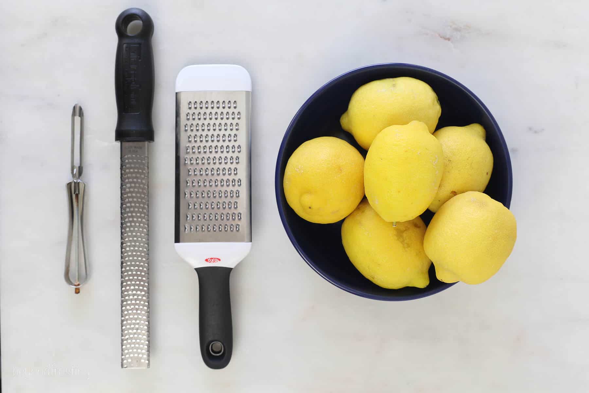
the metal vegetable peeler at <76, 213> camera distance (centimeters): 59.2
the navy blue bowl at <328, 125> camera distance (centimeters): 55.5
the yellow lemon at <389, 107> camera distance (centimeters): 47.4
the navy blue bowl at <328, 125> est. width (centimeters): 20.6
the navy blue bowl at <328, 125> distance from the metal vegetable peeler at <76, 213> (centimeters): 26.4
